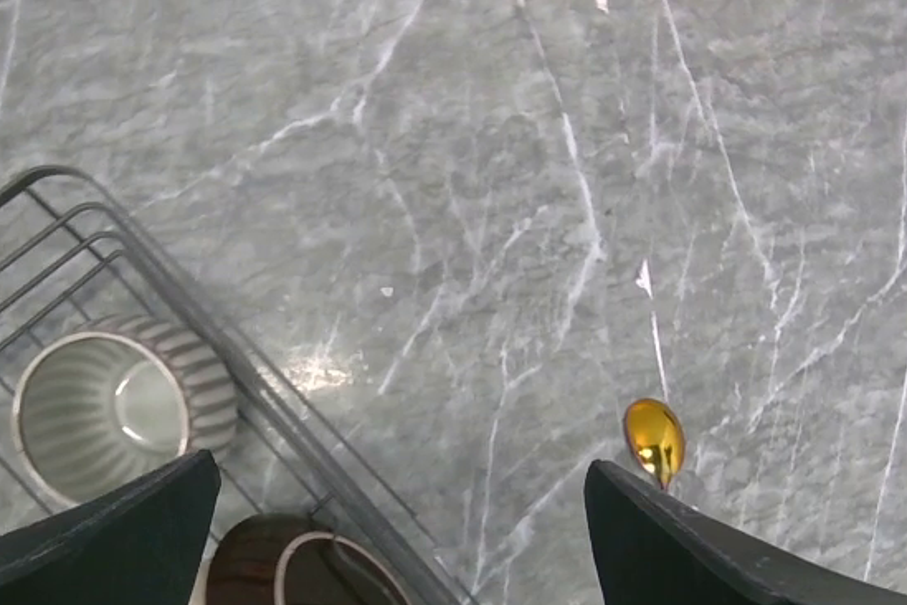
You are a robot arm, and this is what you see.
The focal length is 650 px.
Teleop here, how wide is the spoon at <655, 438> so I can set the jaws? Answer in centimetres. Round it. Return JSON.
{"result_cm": 4}
